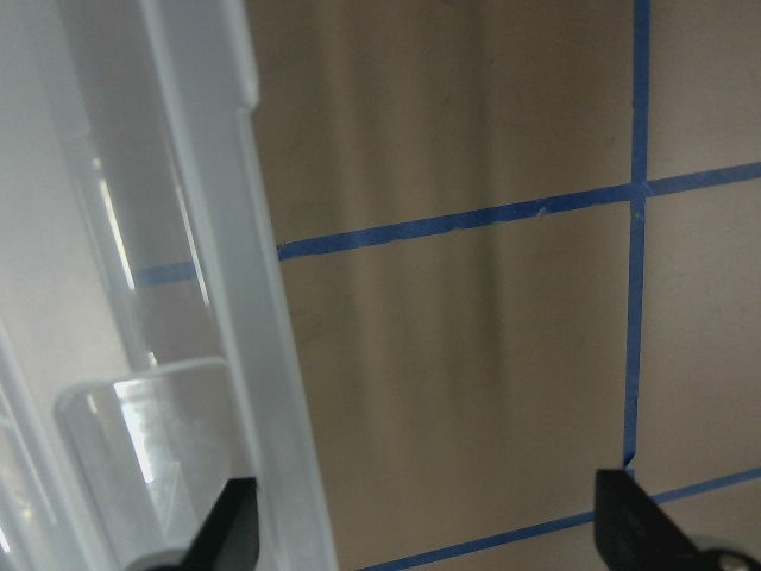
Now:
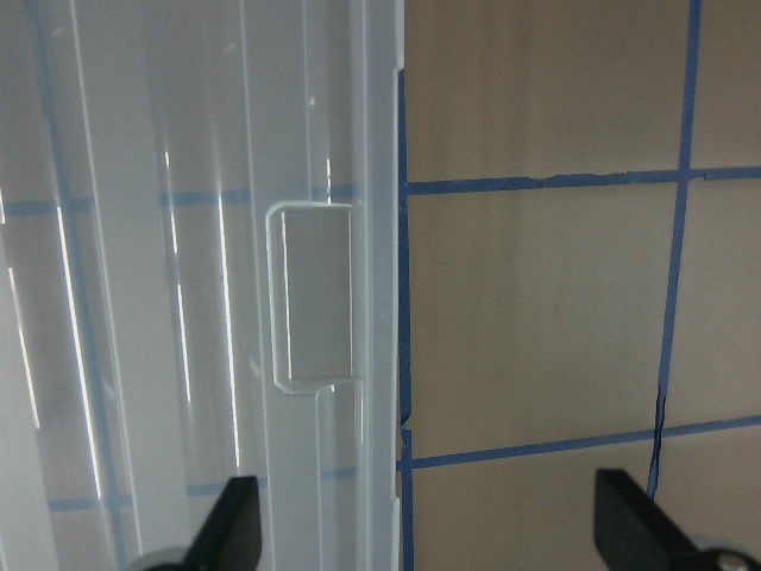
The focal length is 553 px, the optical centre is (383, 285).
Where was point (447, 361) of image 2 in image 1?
[680, 387]
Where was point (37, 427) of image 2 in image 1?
hidden
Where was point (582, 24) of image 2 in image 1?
out of view
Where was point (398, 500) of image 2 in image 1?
hidden
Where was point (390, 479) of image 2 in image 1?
hidden
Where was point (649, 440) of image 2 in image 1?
out of view
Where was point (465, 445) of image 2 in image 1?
[692, 477]
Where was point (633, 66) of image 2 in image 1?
out of view
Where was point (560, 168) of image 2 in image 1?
out of view
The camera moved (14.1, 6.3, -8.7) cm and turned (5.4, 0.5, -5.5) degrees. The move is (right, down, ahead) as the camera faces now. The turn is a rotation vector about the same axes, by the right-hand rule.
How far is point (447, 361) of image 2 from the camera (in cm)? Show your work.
Match in image 1: (680, 387)
Lens distortion: small
Without the rotation = (680, 387) rotated by (-5.4, -0.5, 5.5) degrees = (667, 470)
Parallax in x = 667 − 447 = 220 px
Pixels from centre = 667 − 383 = 284 px
Depth = (focal length × move right − pixels from centre × move ahead) ÷ parallax = (553 × 14.1 − 284 × (-8.7)) ÷ 220 = (7797.3 − (-2470.8)) ÷ 220 = 10268.1 ÷ 220 = 46.7 cm
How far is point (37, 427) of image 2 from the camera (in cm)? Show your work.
Match in image 1: hidden, so can't triangulate
Estimated depth ≈ 42.4 cm
